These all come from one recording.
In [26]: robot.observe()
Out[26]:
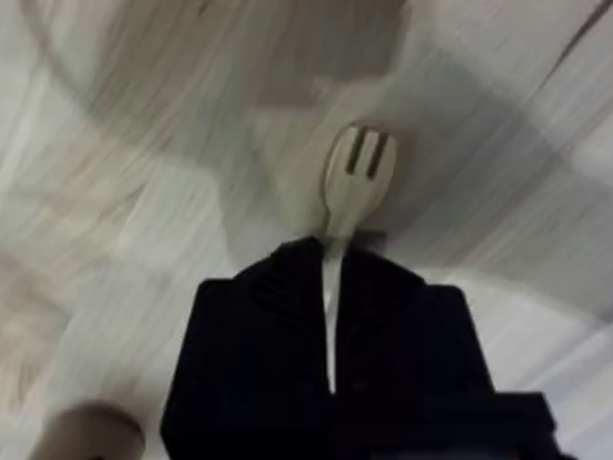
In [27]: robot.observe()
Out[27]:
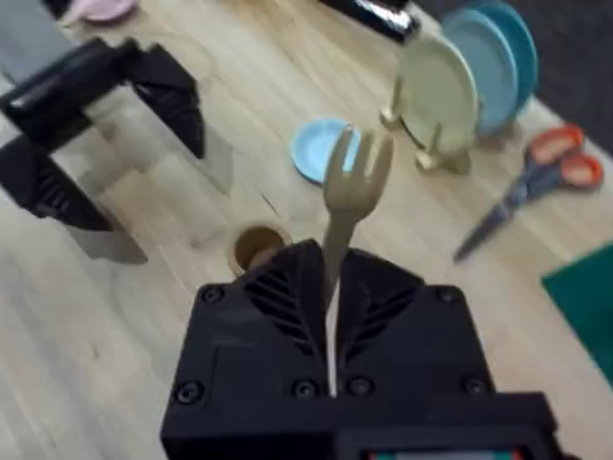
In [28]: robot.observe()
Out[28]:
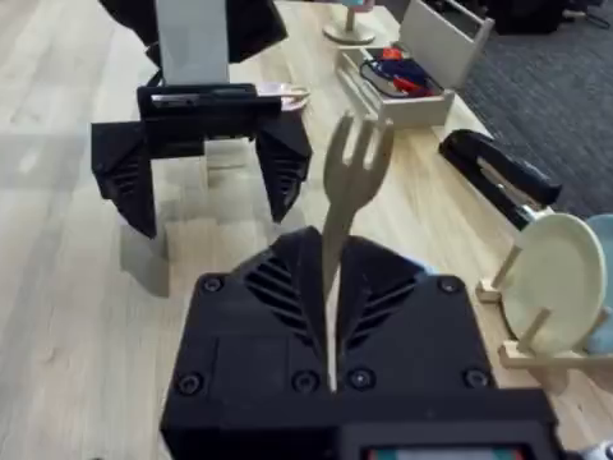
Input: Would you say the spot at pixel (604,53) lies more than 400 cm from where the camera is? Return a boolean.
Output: false
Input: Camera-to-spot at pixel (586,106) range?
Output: Depth: 242.6 cm.
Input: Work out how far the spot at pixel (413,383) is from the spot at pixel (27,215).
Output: Estimated: 46.7 cm.
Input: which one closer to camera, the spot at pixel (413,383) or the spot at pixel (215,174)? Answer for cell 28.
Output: The spot at pixel (413,383) is closer to the camera.
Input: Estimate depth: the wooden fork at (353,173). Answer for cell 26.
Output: It's 19.4 cm away.
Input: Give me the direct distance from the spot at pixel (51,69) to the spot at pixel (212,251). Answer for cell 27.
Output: It comes to 20.5 cm.
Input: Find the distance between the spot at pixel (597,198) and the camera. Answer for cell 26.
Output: 19.3 cm.
